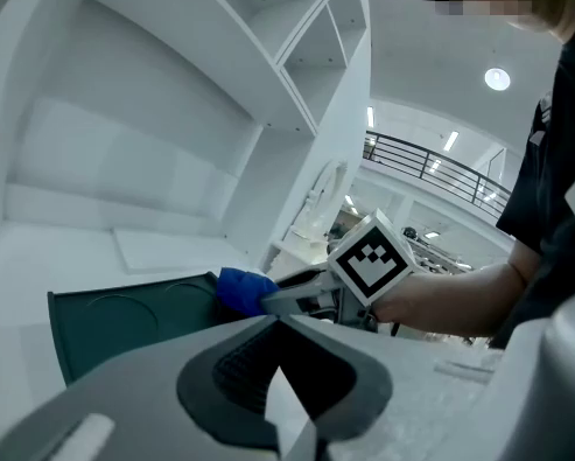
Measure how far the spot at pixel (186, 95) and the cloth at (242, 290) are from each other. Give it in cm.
It's about 54 cm.

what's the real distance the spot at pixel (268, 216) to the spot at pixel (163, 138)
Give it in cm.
Close to 41 cm.

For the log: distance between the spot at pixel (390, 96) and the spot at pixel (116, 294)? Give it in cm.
Somewhere around 548 cm.

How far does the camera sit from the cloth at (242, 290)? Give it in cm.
Maybe 23 cm.

